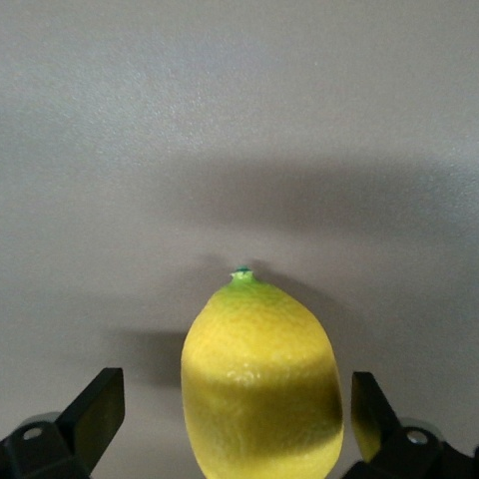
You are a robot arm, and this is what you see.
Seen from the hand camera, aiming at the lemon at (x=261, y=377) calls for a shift up.
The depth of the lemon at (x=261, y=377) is 0.130 metres.
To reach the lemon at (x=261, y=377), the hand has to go right.
